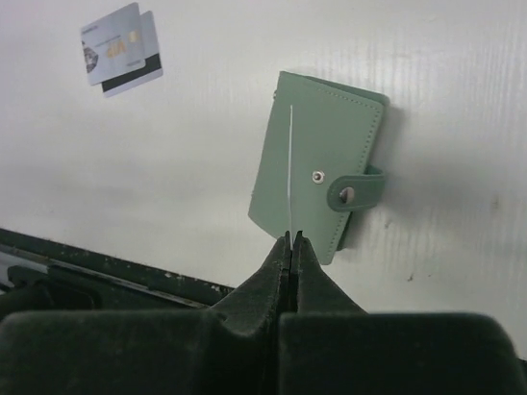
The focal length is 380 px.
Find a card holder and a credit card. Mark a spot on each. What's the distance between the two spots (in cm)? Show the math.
Card holder: at (337, 116), depth ≈ 21.8 cm
Credit card: at (112, 41), depth ≈ 33.4 cm
Offset in the image plane ≈ 21.4 cm
Depth offset = 33.4 − 21.8 = 11.6 cm
Distance = √(offset in the image plane² + depth offset²) = √(21.4² + 11.6²) = 24.3 cm
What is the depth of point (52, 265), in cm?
45.3
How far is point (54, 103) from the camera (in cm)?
39.7
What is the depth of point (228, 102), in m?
0.281
